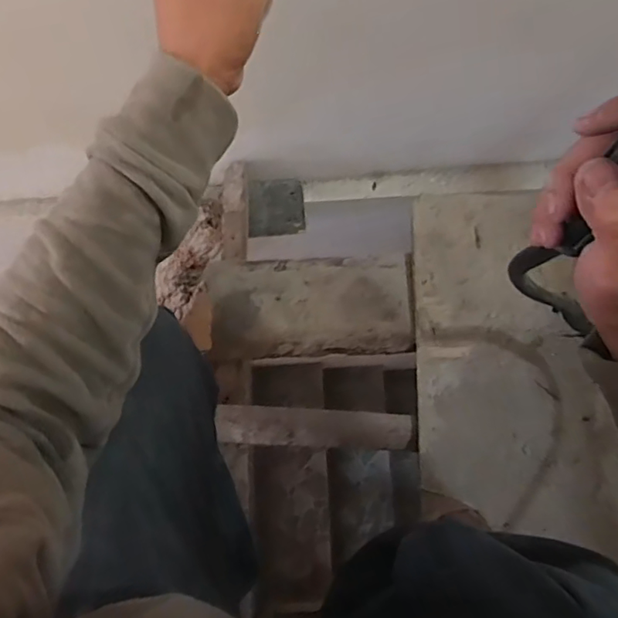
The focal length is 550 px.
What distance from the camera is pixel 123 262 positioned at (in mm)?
335

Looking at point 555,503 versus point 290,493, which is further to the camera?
point 290,493

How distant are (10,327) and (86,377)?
0.053 metres

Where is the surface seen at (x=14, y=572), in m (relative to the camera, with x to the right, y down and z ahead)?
(-0.115, 0.102, 0.215)

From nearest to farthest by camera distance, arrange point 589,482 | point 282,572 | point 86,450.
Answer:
point 86,450, point 589,482, point 282,572

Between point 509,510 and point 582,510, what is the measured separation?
9.5cm

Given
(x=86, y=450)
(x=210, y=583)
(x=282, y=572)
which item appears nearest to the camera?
(x=86, y=450)

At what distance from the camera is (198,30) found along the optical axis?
1.027ft

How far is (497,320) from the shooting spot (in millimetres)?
713

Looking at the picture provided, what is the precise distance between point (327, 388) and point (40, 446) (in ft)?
6.946

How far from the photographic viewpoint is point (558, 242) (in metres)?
0.313

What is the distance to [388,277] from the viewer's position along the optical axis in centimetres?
76.1

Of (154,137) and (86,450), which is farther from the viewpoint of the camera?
(86,450)

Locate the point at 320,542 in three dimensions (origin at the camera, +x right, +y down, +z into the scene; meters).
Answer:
(0.046, 0.969, 2.296)

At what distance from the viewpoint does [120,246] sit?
0.330m

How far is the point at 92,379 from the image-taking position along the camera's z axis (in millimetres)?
343

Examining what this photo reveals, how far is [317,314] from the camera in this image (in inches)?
29.43

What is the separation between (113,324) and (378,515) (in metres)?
2.435

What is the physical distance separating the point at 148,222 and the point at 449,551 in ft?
0.918

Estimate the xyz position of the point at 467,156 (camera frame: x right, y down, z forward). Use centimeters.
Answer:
(23.2, -22.3, 80.8)

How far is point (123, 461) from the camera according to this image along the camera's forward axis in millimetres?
381

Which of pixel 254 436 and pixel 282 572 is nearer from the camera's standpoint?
pixel 254 436

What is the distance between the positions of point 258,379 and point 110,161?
2093mm
